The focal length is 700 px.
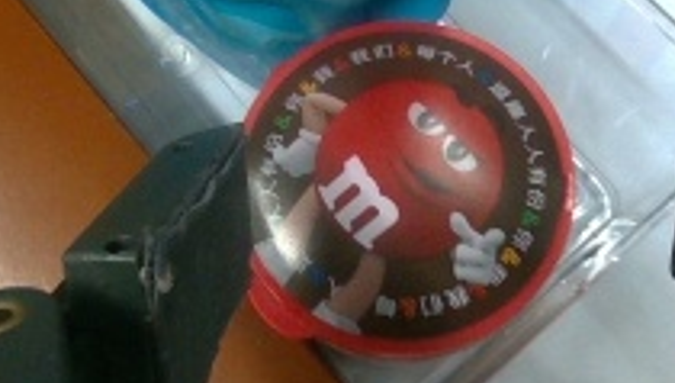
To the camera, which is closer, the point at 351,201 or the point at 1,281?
the point at 351,201

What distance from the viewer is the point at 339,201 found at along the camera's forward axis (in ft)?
0.413

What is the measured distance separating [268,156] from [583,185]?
11.6 cm

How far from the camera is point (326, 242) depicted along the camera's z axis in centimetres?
12.5

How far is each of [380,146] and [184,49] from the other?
0.390 feet

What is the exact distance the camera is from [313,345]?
0.471 ft

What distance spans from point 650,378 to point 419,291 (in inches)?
4.27

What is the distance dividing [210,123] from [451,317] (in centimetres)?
12.3

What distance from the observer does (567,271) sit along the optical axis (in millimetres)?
201

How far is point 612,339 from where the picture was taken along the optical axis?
0.643ft

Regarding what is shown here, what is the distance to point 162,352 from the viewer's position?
73 mm

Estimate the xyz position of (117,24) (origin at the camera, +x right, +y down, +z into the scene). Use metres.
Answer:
(-0.071, -0.054, 0.229)

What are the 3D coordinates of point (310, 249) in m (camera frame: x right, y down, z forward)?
(-0.004, 0.010, 0.126)

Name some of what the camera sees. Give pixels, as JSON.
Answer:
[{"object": "clear plastic tray", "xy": [660, 75]}]

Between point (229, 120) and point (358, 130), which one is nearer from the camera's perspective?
point (358, 130)

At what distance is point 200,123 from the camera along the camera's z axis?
0.718ft

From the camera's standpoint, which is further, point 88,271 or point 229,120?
point 229,120

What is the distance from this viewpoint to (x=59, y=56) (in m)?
0.161
